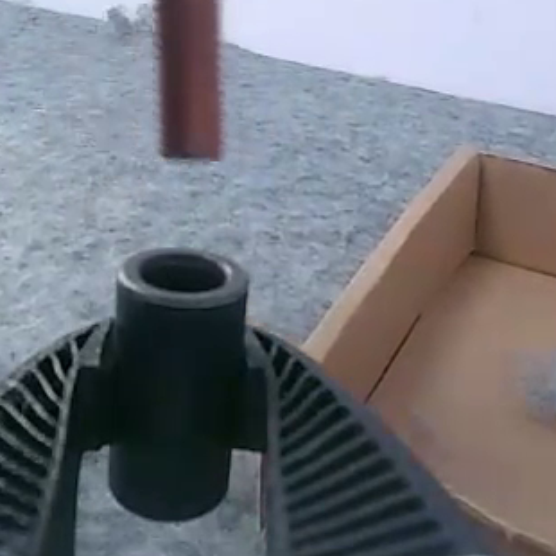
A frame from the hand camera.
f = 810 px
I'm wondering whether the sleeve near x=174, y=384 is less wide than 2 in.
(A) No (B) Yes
(B) Yes
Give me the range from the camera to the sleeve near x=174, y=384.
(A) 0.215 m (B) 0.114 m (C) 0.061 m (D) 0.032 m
(B) 0.114 m
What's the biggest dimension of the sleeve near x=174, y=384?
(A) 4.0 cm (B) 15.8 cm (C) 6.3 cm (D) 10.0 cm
(A) 4.0 cm
